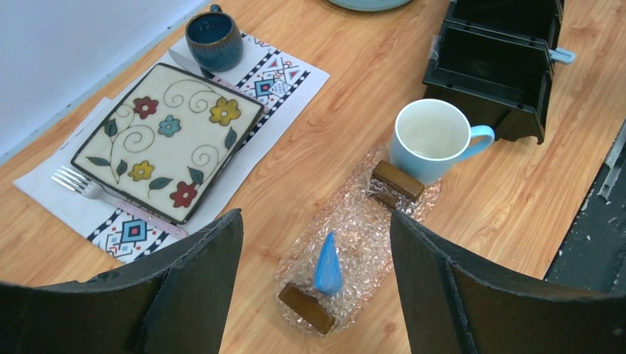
Can you tell me which is farther away, the point at column 413, row 47 or the point at column 578, row 208?
A) the point at column 578, row 208
B) the point at column 413, row 47
Answer:
B
I want to know how far the point at column 128, row 283 is from the camera.
A) 0.066 m
B) 0.032 m
Answer:
A
which of the point at column 253, row 249 and the point at column 453, row 71 does the camera see from farther away
A) the point at column 453, row 71
B) the point at column 253, row 249
Answer:
A
Could you work out the distance between the point at column 29, row 281 and the point at column 578, row 208?
A) 0.730 m
B) 2.201 m
C) 1.267 m
D) 0.420 m
Answer:
A
How far away does the point at column 521, row 119 sit from the point where this was shot?
A) 0.414 m
B) 0.591 m
Answer:
A
Depth to the point at column 29, row 281, please.
A) 0.412 m
B) 0.724 m
Answer:
A
